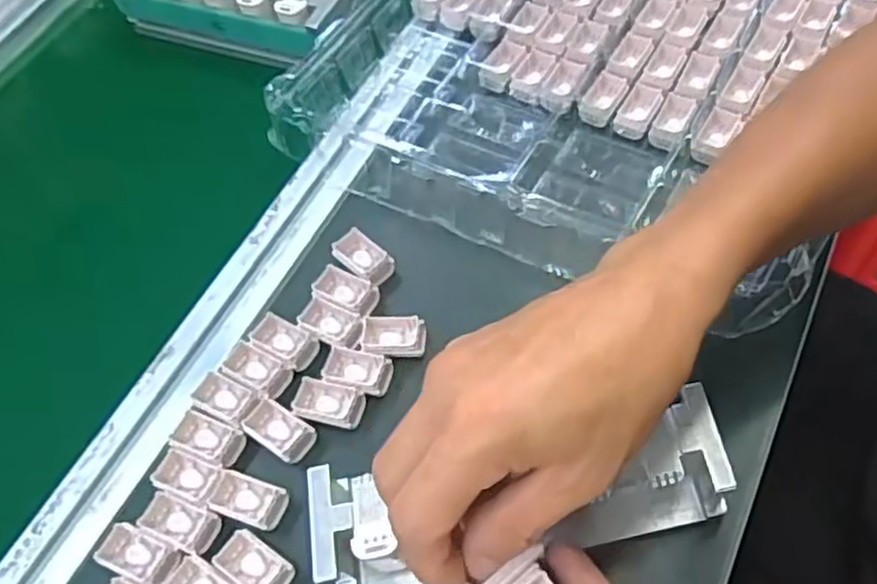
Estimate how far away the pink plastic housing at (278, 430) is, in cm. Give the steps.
Opposite edges: (251, 410), (308, 453)
Real size ~ 3.8 cm
Size in pixels = sqrt((308 - 251)**2 + (453 - 410)**2) = 71 px
Focal length ~ 710 px
Depth = focal length * real size / size in pixels = 710 * 3.8 / 71 = 38.0 cm
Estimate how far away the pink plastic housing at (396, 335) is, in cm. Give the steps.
Opposite edges: (358, 339), (426, 341)
Real size ~ 3.9 cm
Size in pixels = sqrt((426 - 358)**2 + (341 - 339)**2) = 68 px
Depth = focal length * real size / size in pixels = 710 * 3.9 / 68 = 40.7 cm
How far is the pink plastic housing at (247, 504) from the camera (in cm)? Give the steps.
Opposite edges: (207, 485), (284, 513)
Real size ~ 4.2 cm
Size in pixels = sqrt((284 - 207)**2 + (513 - 485)**2) = 82 px
Depth = focal length * real size / size in pixels = 710 * 4.2 / 82 = 36.4 cm
